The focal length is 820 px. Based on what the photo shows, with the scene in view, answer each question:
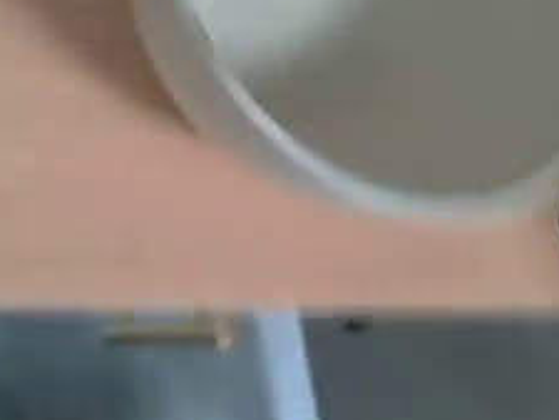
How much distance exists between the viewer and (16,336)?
935 millimetres

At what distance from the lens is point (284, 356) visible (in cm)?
111.7

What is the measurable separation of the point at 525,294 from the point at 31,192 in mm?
160

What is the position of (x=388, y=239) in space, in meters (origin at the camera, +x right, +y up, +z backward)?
(0.031, -0.009, -0.237)

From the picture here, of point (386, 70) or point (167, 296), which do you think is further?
point (386, 70)

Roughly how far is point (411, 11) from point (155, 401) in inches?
33.59

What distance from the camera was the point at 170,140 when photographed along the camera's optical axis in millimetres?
201

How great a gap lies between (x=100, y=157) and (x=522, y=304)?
0.145m

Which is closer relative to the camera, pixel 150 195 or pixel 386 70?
pixel 150 195

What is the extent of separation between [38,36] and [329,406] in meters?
0.864

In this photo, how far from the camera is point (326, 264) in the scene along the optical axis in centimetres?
22.2

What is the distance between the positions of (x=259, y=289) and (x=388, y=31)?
87 mm

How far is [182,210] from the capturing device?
0.200 m

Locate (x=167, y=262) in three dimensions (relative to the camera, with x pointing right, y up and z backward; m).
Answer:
(-0.028, -0.013, -0.196)

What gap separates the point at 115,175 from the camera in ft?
0.626

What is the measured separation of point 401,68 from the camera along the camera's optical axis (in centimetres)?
23.7

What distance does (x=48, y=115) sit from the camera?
0.184 meters

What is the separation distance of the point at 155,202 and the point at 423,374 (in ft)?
2.297

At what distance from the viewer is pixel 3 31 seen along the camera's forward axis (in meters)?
0.182

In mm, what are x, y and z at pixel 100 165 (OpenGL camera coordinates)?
(-43, 11, -189)
